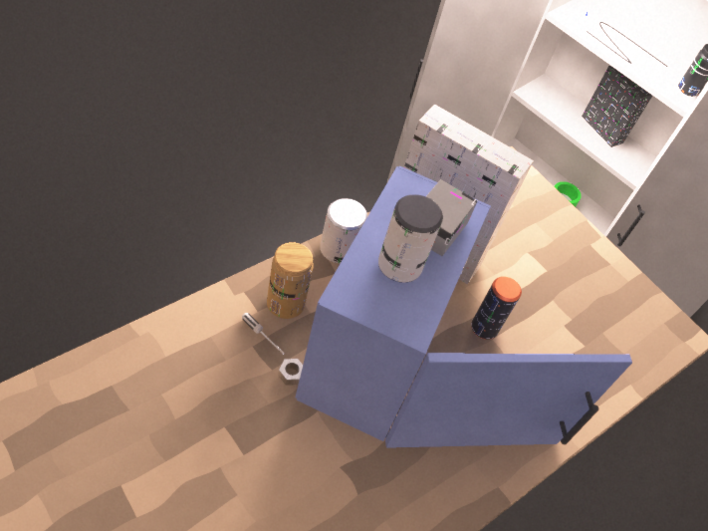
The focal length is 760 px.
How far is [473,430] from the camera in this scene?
1220 millimetres

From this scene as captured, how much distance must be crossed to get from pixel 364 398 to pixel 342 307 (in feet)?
0.654

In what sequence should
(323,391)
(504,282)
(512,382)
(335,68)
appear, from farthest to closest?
(335,68)
(504,282)
(323,391)
(512,382)

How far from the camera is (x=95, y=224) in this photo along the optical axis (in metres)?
2.283

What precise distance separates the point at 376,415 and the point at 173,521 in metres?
0.339

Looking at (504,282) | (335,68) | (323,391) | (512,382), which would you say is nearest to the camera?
(512,382)

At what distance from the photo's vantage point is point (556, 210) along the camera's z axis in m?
1.638

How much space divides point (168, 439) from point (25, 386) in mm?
242

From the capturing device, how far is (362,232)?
1133mm

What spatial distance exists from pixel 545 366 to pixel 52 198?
175.0cm

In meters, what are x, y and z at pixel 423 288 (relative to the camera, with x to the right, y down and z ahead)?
(0.100, 0.033, 1.090)

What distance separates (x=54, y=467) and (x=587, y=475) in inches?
56.89

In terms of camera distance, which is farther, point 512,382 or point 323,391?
point 323,391

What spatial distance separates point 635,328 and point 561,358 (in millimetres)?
499

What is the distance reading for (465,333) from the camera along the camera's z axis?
1407 millimetres

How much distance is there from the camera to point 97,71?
267.0 centimetres

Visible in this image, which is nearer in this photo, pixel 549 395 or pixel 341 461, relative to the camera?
pixel 549 395

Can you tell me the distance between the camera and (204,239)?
7.605 ft

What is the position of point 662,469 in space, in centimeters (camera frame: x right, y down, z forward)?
(86.1, 56.9, 211.3)

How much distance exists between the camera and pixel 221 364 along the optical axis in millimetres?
1286

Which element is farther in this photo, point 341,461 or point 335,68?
point 335,68

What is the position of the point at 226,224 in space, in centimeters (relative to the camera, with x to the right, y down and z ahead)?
(-39.3, -12.6, 236.6)

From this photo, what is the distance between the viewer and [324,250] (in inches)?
56.77
